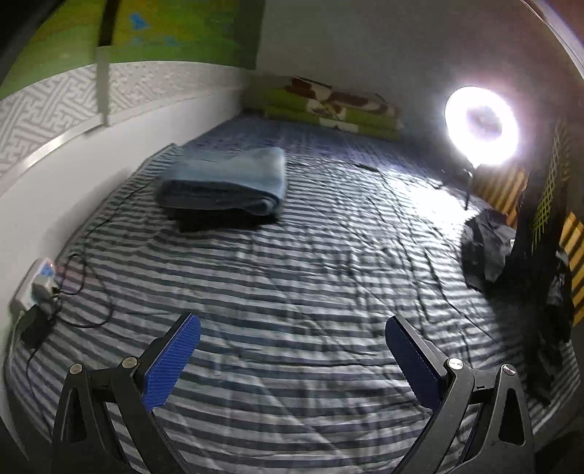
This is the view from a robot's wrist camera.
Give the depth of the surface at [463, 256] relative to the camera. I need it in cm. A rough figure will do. 42
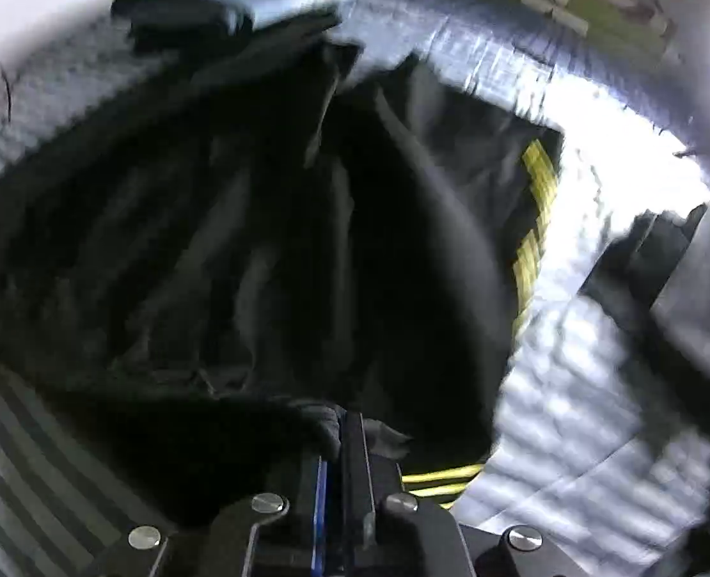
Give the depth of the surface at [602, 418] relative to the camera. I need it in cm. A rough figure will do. 20
